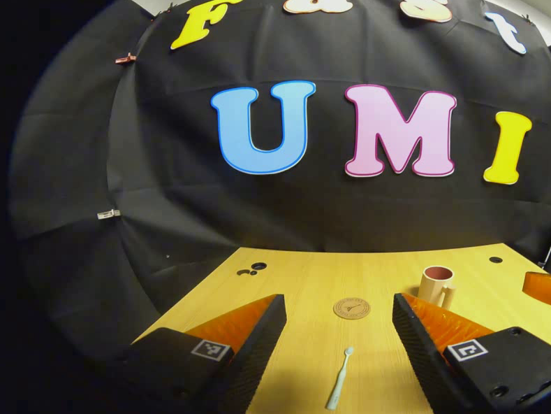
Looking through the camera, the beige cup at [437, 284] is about 37 centimeters away.
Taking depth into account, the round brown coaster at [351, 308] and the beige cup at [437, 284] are 21 centimeters apart.
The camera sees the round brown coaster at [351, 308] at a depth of 47 centimeters.
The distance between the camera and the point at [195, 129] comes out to 72 centimeters.
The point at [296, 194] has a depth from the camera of 72 centimeters.
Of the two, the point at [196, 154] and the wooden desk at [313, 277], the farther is the point at [196, 154].
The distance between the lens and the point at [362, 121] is 57 centimeters.
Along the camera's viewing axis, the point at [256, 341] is 9 centimeters out.
